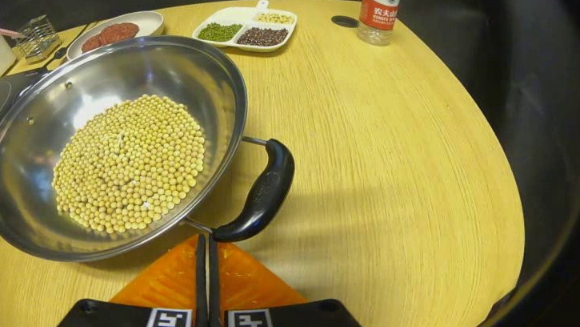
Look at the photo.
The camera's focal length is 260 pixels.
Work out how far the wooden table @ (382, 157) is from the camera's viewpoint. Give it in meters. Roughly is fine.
0.25 meters

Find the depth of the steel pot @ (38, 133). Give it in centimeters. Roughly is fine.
18 centimeters

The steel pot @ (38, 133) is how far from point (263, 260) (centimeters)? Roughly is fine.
28 centimeters

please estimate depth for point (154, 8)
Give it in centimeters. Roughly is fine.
48 centimeters

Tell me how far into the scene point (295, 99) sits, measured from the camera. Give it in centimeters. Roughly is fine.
29 centimeters

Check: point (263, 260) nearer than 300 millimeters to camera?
yes

